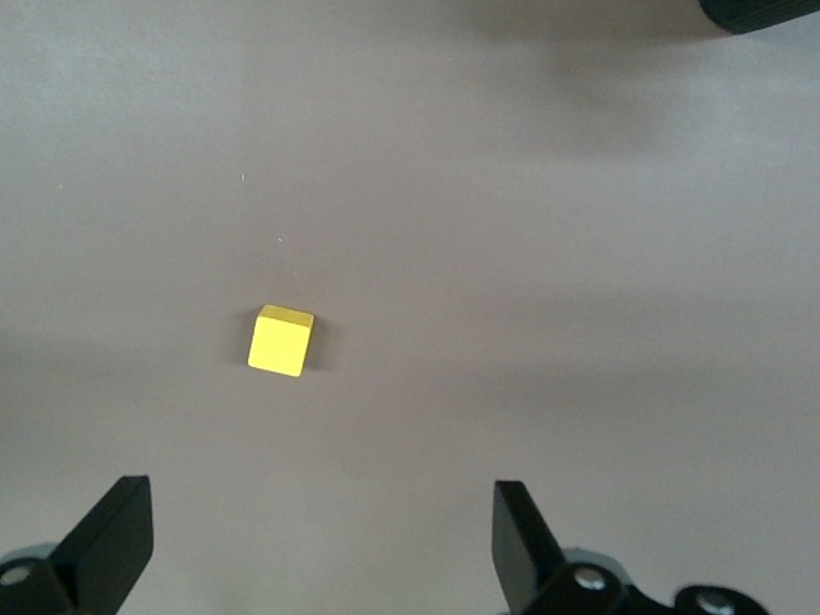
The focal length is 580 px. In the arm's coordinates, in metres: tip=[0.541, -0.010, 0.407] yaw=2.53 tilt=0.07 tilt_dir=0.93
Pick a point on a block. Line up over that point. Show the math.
Block: pixel (280, 337)
Where the gripper would land: (351, 267)
Error right in the image ≈ -0.065 m
Error up in the image ≈ -0.057 m
Image right, in the arm's axes = (cos(yaw), sin(yaw)) = (cos(2.53), sin(2.53)) = (-0.819, 0.574)
Image up, in the arm's axes = (-sin(yaw), cos(yaw)) = (-0.574, -0.819)
Move = error right · image right + error up · image up = -0.065 · (-0.819, 0.574) + (-0.057) · (-0.574, -0.819) = (0.086, 0.009) m
New position = tip + move = (0.541, -0.010) + (0.086, 0.009) = (0.627, -0.001) m
Distance to move = √(0.086² + 0.009²) = 0.086 m
Lined up to begin with (within 0.02 m)? 0.086 ≥ 0.02, so no
